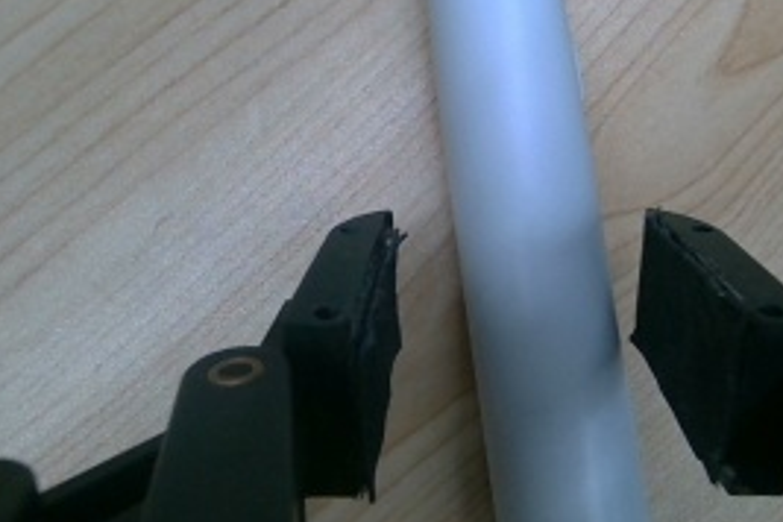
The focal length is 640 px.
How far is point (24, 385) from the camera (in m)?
0.114
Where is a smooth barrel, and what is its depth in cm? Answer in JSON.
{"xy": [558, 412], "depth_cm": 8.7}
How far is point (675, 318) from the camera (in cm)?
8.5
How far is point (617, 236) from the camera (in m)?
0.124
